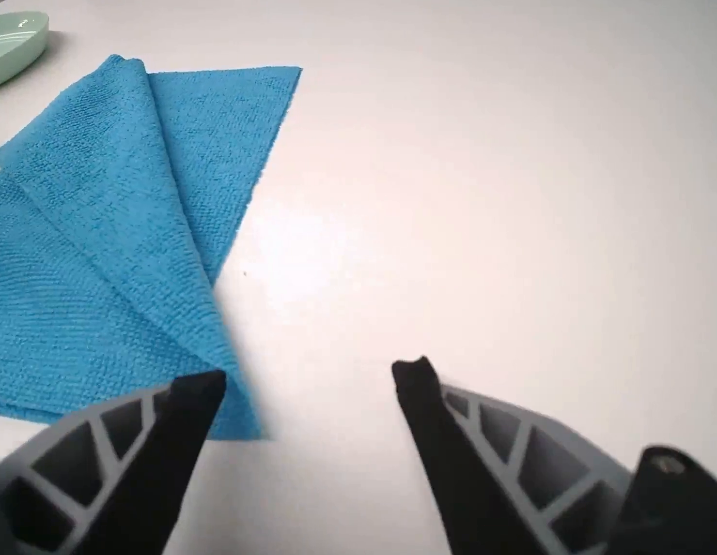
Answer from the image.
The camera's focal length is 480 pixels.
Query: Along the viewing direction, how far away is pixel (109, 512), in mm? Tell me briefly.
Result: Around 64 millimeters.
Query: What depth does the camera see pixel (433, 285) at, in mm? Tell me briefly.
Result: 159 millimeters, roughly.
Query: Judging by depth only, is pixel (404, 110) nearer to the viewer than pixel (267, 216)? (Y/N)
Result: N.
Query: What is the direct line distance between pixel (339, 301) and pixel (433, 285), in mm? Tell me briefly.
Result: Roughly 32 millimeters in a straight line.
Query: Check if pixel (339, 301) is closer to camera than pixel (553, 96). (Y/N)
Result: Y.
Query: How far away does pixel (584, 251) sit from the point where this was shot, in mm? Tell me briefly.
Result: Somewhere near 169 millimeters.
